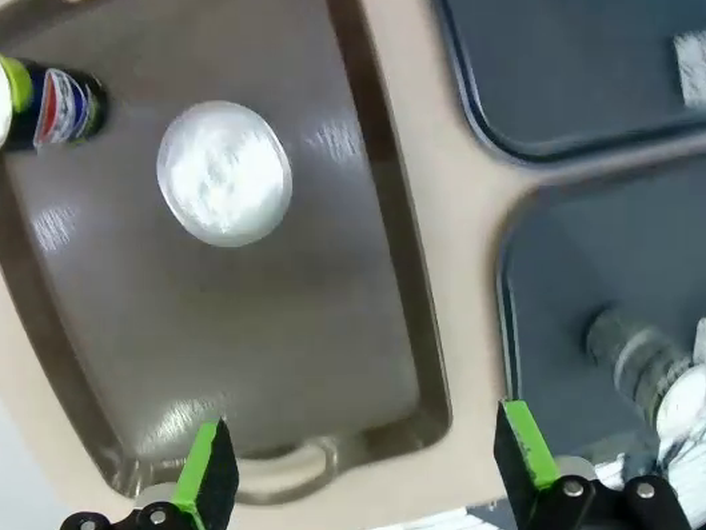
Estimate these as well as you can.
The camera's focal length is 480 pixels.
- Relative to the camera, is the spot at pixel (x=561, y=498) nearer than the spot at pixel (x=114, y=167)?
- Yes.
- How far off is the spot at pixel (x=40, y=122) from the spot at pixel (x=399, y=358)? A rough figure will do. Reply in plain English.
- Measured in 3D, the distance from the spot at pixel (x=399, y=358) to the spot at pixel (x=40, y=122) is 28 centimeters.
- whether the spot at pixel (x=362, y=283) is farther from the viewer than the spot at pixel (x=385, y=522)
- No.
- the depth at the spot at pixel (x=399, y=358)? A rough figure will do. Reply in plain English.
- The camera is separated from the spot at pixel (x=399, y=358) by 35 centimeters.
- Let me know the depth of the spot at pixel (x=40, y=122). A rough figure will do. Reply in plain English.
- The distance between the lens and the spot at pixel (x=40, y=122) is 20 centimeters.
